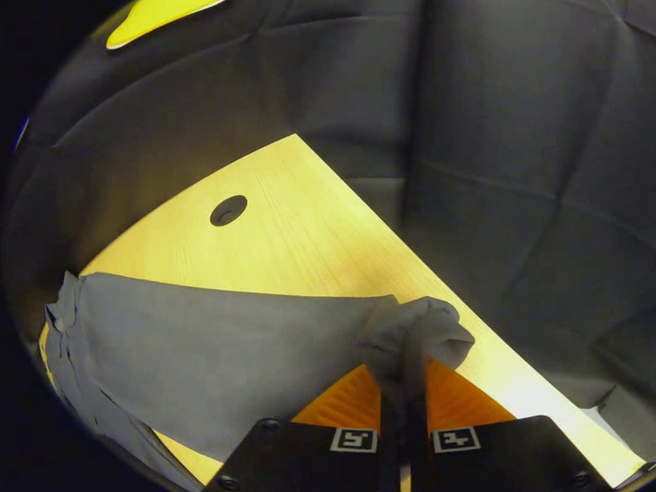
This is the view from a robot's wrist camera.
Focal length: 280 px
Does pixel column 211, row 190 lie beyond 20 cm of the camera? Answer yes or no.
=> Yes
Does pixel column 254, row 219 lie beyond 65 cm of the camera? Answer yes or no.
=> No
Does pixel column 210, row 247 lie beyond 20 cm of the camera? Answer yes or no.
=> Yes
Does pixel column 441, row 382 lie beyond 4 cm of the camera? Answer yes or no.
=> Yes
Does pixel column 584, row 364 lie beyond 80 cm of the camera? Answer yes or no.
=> No
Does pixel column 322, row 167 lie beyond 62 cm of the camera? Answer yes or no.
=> No
